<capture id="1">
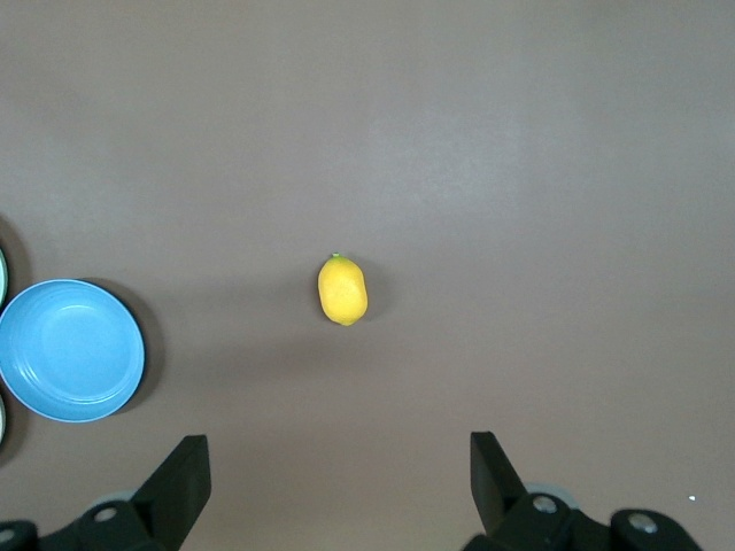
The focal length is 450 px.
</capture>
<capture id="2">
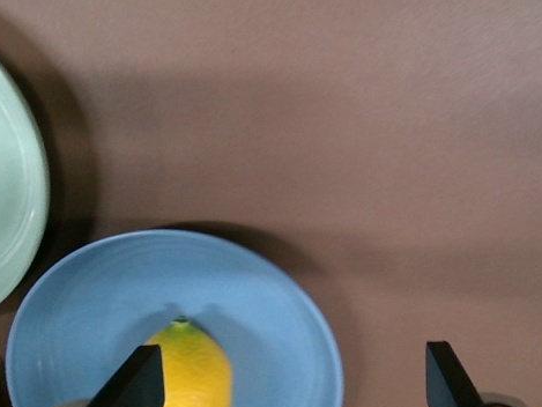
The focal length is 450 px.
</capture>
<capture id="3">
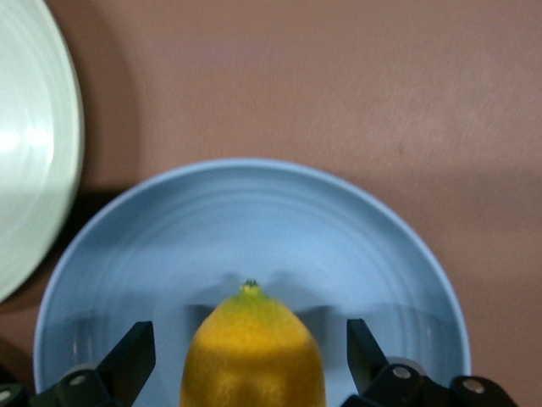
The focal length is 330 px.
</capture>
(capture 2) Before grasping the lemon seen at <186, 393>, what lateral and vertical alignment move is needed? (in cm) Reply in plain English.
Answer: Move 6.1 cm left and 5.7 cm down.
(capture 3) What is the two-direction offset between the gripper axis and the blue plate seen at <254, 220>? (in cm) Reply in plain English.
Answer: Shift it 0.2 cm right and 5.3 cm up.
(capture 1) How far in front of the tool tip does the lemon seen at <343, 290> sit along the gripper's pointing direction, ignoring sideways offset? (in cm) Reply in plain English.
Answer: Roughly 38.8 cm ahead of the tips.
